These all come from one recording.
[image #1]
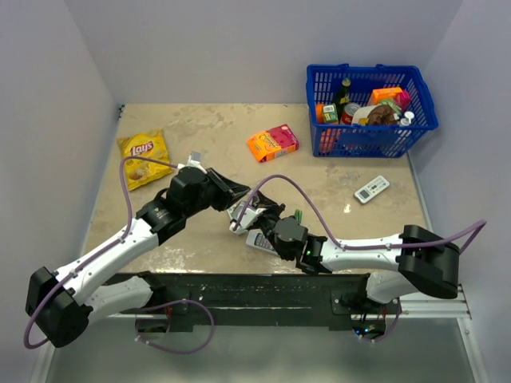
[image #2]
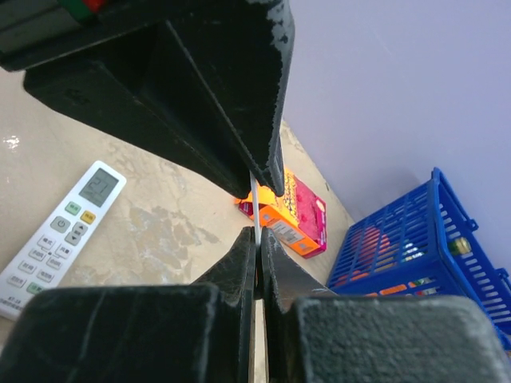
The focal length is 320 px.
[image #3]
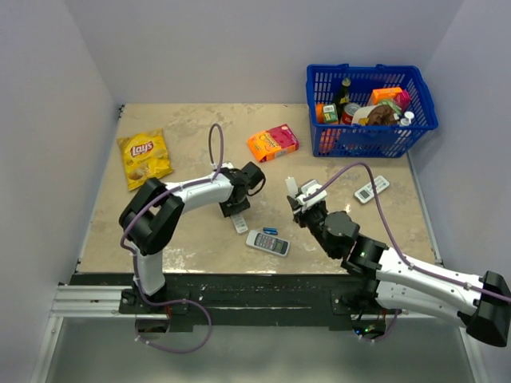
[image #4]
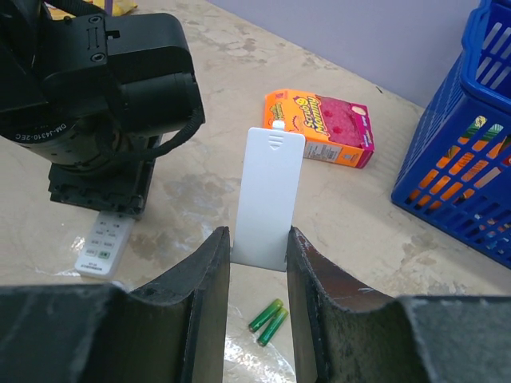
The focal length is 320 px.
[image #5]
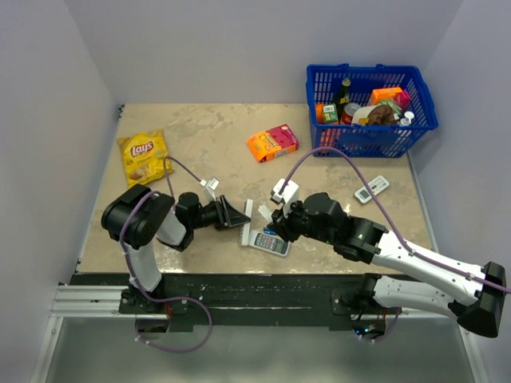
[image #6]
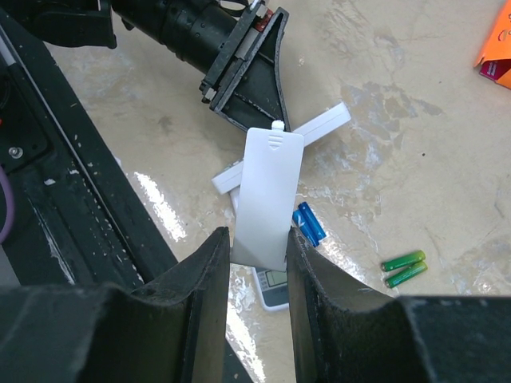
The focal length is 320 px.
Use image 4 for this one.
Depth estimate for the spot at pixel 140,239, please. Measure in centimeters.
Its depth is about 35.6 centimetres.
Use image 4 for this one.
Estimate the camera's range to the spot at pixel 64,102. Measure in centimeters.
It's roughly 17.3 centimetres from the lens.
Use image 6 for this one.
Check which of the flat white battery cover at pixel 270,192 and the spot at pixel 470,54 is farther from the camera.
The spot at pixel 470,54, by depth.
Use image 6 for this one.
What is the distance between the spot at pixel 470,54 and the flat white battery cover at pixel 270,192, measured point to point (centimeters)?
About 37.6 centimetres.
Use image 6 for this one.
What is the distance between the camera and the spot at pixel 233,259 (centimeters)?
Approximately 13.9 centimetres.
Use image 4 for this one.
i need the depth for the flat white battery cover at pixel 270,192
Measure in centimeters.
The flat white battery cover at pixel 270,192 sits about 13.2 centimetres away.
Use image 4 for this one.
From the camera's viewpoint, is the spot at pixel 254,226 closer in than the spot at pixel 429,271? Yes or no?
yes
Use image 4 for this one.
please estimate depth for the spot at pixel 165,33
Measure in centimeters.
Depth: 17.8 centimetres.
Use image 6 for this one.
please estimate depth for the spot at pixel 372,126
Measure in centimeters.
I'd say 35.4 centimetres.
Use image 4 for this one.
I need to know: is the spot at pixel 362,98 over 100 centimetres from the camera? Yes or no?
no
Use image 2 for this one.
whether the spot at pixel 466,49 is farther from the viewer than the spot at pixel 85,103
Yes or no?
yes
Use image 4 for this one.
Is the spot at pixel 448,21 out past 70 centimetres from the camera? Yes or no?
no
